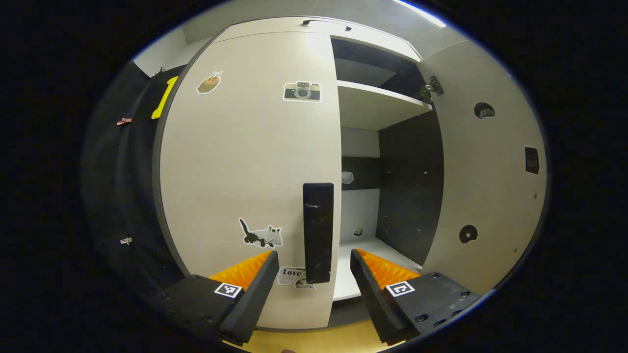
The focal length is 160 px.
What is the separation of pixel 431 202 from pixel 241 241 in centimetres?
38.7

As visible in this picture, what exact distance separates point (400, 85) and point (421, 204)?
37.9 centimetres

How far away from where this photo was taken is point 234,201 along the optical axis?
0.17 m

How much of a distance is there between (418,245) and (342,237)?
0.26m

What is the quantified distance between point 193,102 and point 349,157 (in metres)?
0.44

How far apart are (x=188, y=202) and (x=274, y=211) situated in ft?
0.39

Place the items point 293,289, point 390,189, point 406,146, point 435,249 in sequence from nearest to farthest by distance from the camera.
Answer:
point 293,289 → point 435,249 → point 406,146 → point 390,189

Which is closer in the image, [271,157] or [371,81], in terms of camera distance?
[271,157]

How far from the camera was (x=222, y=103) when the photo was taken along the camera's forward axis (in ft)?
0.52

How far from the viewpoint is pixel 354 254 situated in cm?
13.1

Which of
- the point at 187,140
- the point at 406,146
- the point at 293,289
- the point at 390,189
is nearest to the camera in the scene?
the point at 187,140

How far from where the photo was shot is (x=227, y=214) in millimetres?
165

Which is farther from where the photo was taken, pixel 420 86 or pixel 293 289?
pixel 420 86

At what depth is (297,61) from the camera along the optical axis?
0.17 m

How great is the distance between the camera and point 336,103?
182 mm

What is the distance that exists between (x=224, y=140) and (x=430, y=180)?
406 millimetres

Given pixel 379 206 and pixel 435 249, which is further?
pixel 379 206

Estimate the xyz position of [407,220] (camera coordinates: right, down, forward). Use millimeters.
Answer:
(267, 138, 374)

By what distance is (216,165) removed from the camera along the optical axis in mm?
161

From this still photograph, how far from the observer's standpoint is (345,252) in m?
0.43

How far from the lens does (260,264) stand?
11.0 cm

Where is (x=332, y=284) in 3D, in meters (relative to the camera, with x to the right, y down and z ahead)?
(0.030, 0.188, 0.192)

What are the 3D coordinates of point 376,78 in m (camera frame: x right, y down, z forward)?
(0.189, -0.341, 0.352)
